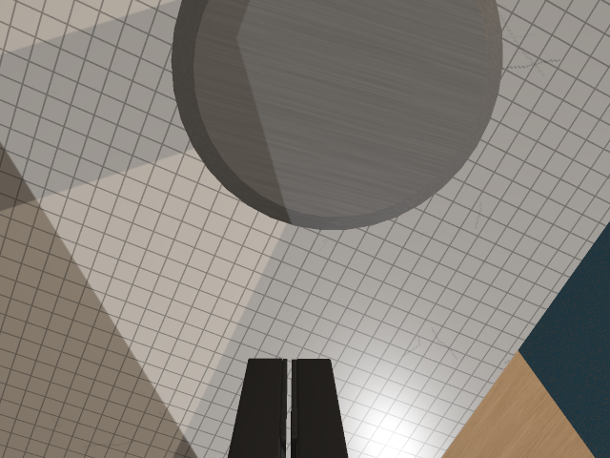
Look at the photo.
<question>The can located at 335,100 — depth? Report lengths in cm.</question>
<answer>That's 8.3 cm.</answer>
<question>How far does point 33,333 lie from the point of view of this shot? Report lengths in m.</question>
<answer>0.248 m from the camera.</answer>
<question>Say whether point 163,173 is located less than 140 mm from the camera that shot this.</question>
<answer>no</answer>
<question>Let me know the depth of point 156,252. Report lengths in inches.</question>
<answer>It's roughly 9.3 in from the lens.</answer>
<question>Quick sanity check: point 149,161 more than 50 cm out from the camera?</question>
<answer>no</answer>
